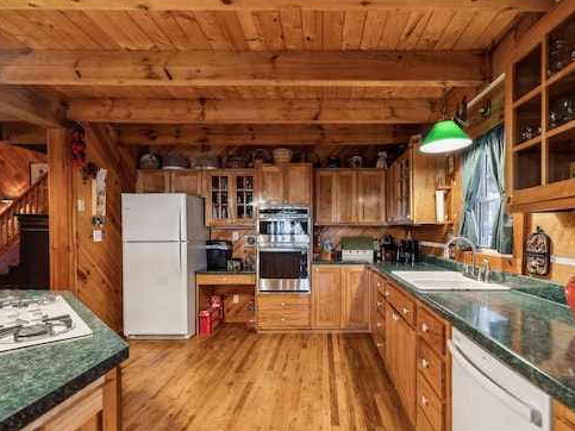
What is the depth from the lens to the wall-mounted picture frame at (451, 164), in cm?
315.1
